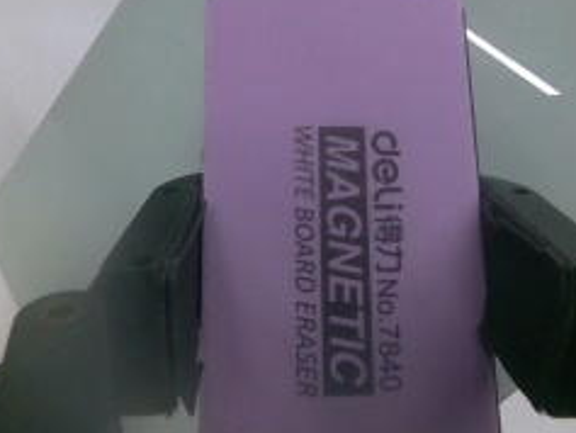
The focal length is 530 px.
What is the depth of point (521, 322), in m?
0.078
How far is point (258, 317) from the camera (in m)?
0.087
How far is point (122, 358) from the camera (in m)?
0.073
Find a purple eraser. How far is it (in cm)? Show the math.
Location: (346, 390)
Endpoints: (205, 222), (477, 222)
Size in pixels = 477 − 205 = 272 px
Actual size ≈ 4.6 cm
Distance = focal length × actual size / size in pixels = 530 × 4.6 / 272 = 9.0 cm
